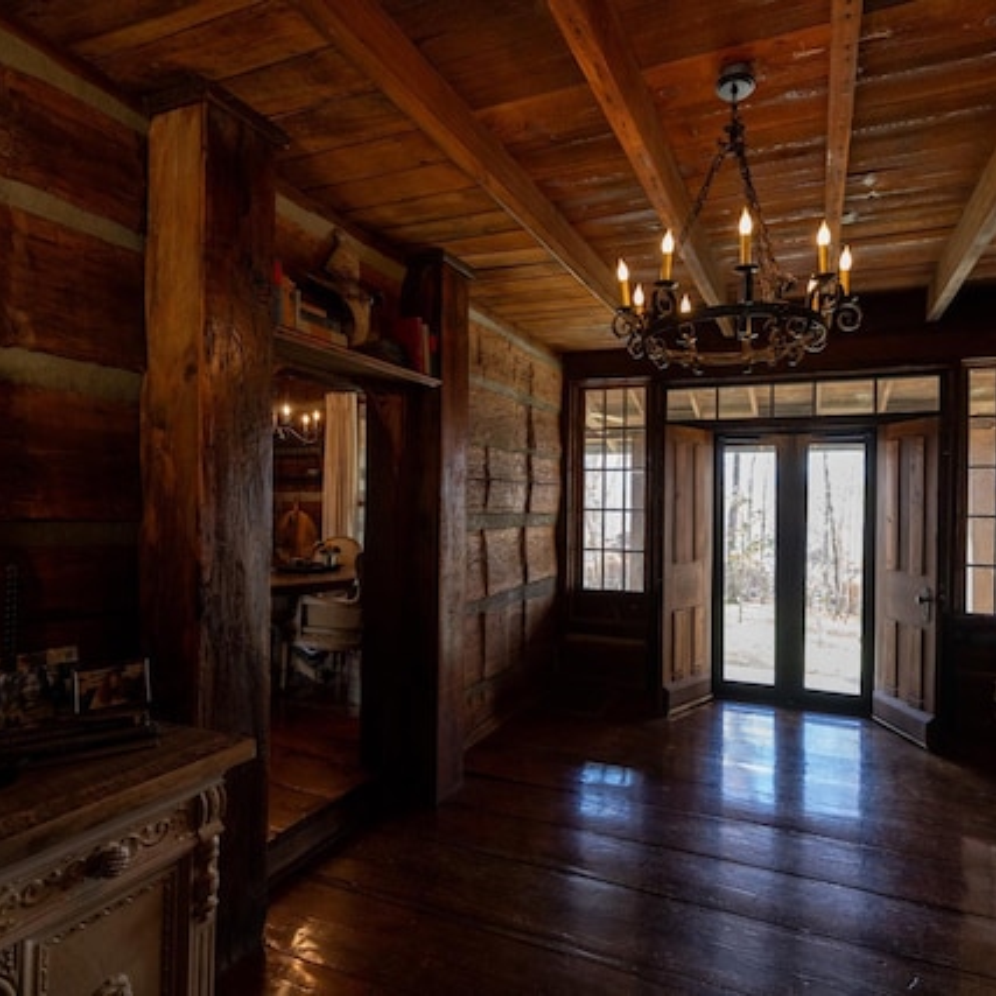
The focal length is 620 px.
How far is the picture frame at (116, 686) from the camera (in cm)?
151.4
